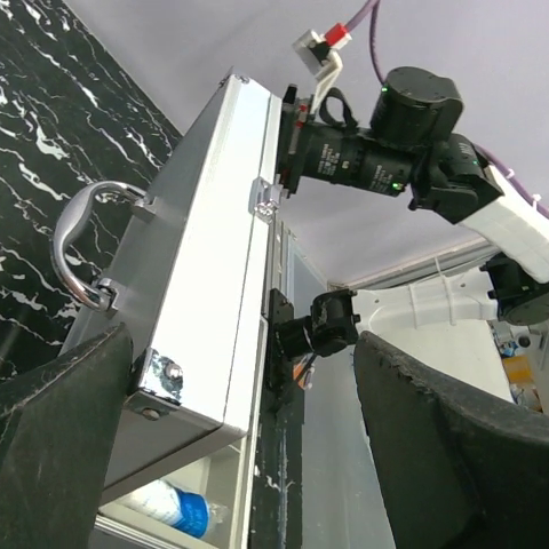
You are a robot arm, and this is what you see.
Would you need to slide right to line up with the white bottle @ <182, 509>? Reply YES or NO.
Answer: NO.
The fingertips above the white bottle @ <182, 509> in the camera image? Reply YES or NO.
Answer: YES.
